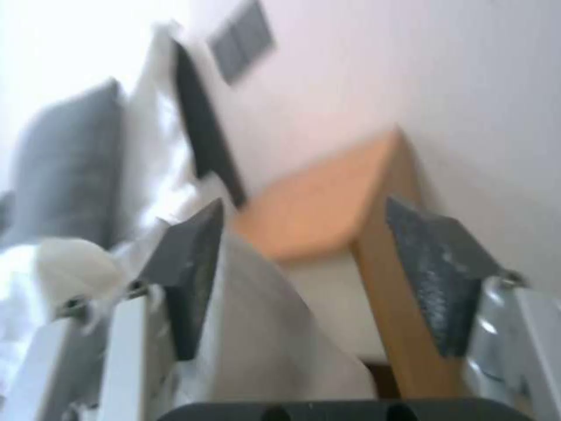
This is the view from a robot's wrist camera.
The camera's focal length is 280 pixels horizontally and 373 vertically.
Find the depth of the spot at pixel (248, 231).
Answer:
59.4 centimetres
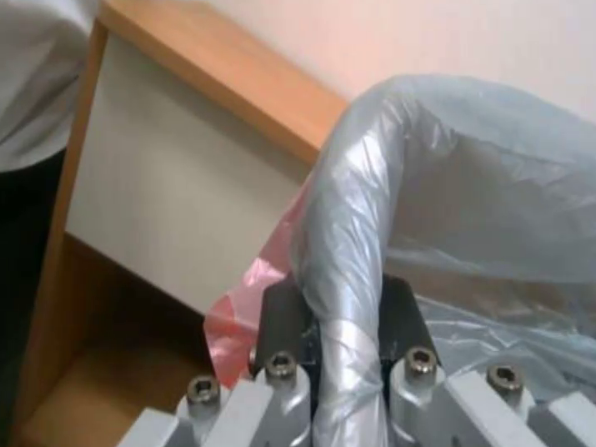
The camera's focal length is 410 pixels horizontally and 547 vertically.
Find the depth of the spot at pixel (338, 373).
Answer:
10.3 centimetres
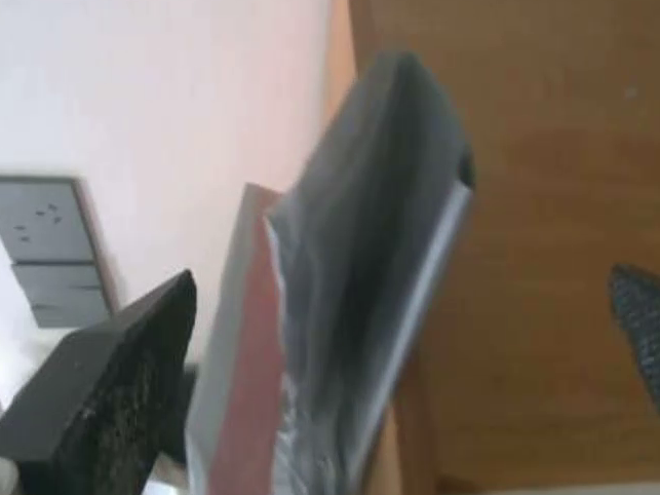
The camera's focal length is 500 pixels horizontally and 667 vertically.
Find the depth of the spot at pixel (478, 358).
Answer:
17.8 centimetres
